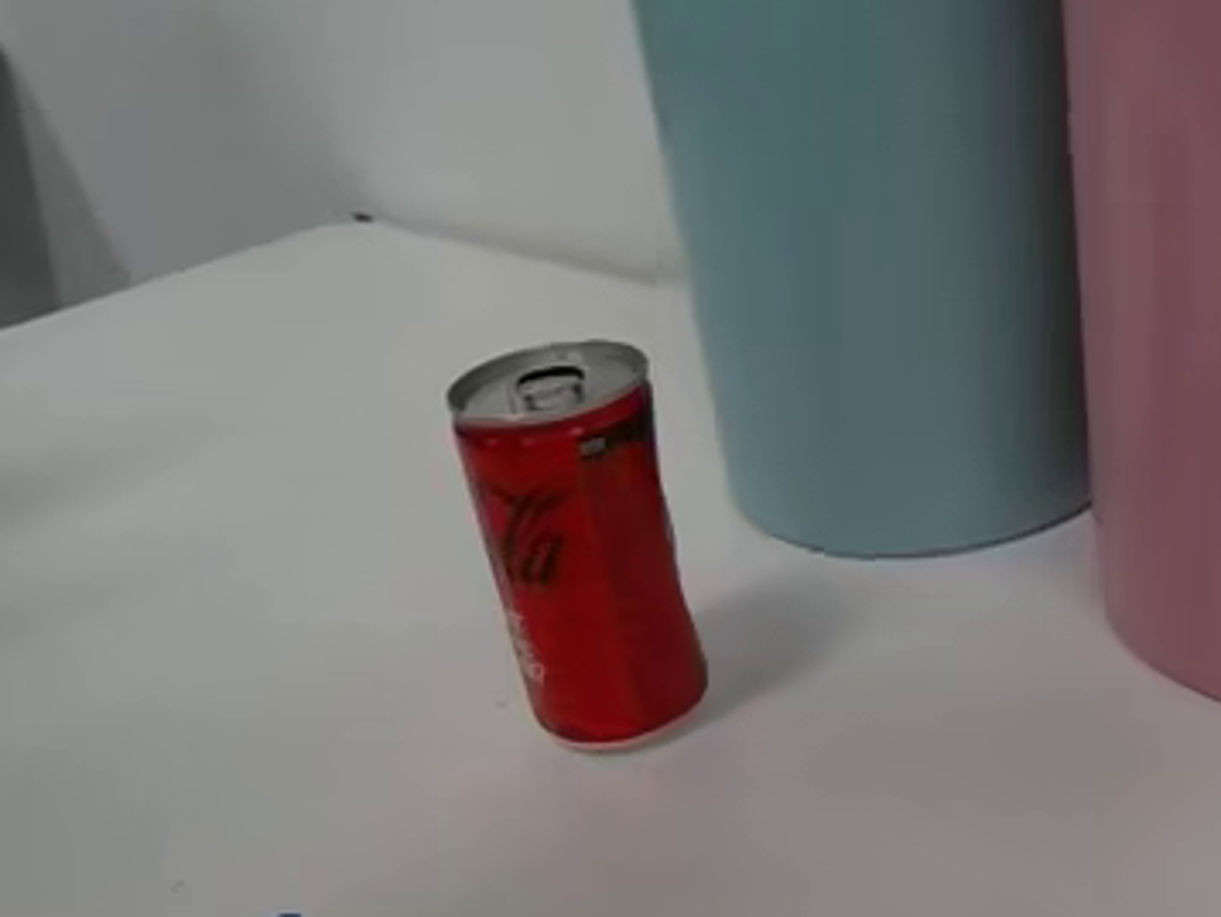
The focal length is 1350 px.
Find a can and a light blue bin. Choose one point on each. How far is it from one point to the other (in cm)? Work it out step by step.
Can: pixel (562, 470), depth ≈ 32.8 cm
Light blue bin: pixel (856, 90), depth ≈ 36.9 cm
Offset in the image plane ≈ 13.0 cm
Depth offset = 36.9 - 32.8 = 4.1 cm
Distance = sqrt(offset in the image plane^2 + depth offset^2) = sqrt(13.0^2 + 4.1^2) = 13.6 cm
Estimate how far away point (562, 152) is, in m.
0.76
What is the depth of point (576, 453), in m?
0.33
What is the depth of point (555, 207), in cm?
78.2
